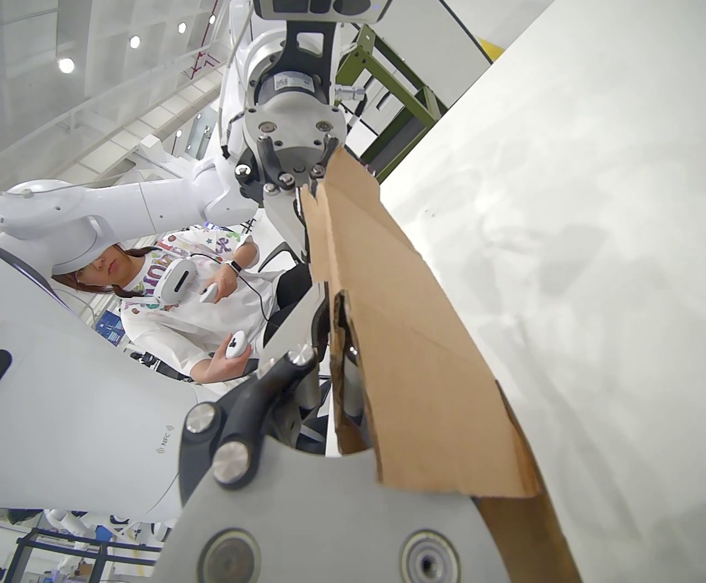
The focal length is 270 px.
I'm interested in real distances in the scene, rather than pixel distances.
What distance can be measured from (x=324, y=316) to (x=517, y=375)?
196 millimetres

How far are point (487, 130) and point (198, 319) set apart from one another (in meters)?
0.896

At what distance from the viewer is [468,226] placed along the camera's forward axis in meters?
0.317

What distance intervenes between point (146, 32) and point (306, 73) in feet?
21.642

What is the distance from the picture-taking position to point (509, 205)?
0.277m

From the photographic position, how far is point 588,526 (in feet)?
0.434

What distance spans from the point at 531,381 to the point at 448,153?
350 millimetres

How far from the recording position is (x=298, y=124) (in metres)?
0.176

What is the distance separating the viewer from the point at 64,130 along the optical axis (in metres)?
3.785

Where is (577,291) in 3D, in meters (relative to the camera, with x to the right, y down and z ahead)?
(0.184, 0.010, 0.193)

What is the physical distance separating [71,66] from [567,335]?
236.85 inches

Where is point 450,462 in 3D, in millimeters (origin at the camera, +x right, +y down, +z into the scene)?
(26, 44, 60)

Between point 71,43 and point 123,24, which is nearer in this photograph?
point 71,43

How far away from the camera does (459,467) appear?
60 millimetres

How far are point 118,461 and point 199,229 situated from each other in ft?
2.594

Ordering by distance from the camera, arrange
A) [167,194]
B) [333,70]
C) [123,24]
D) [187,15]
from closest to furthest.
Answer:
[333,70] < [167,194] < [123,24] < [187,15]

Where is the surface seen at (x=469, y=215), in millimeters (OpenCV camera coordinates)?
(159, -78, 322)

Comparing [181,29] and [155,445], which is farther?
[181,29]

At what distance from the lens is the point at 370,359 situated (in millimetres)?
66

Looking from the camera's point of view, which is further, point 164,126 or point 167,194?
point 164,126

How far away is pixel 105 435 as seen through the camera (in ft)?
1.073

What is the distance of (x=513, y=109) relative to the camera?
322mm

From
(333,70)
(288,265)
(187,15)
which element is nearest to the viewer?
(333,70)
